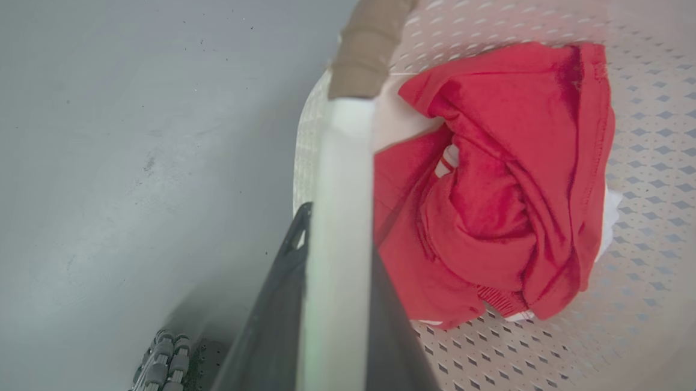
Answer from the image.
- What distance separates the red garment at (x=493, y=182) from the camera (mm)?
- 212 millimeters
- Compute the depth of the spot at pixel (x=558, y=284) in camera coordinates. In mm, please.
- 230 millimeters
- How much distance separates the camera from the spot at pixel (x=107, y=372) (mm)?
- 353 millimeters
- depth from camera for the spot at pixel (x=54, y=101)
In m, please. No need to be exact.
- 0.33 meters
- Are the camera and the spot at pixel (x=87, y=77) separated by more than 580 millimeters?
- No
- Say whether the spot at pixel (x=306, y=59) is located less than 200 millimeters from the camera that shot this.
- No
